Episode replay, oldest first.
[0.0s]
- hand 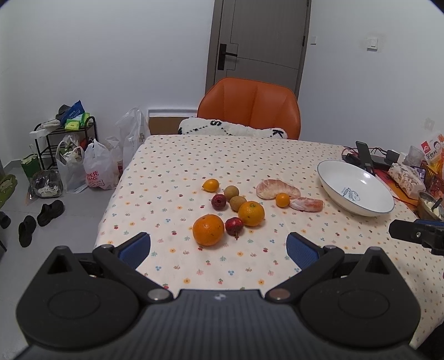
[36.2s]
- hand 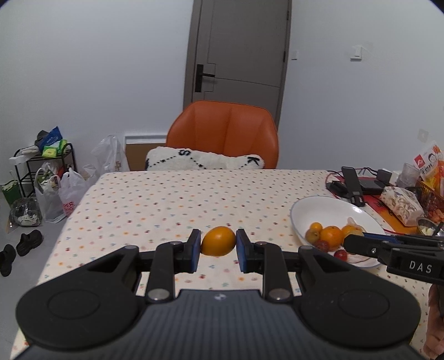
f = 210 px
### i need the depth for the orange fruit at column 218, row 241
0.143 metres.

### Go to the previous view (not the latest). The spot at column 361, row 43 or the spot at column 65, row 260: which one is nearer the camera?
The spot at column 65, row 260.

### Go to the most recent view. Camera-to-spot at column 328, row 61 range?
1.079 metres.

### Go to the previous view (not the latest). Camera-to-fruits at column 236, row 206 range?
0.322 metres.

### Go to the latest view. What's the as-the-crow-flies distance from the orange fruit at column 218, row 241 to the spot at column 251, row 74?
1.753 metres.

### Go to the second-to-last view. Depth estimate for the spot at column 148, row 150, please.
0.491 metres.

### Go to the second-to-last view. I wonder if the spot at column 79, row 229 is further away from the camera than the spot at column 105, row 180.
No.

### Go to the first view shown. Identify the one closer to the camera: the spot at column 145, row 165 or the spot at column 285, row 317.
The spot at column 285, row 317.

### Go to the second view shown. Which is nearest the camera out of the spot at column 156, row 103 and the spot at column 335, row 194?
The spot at column 335, row 194.

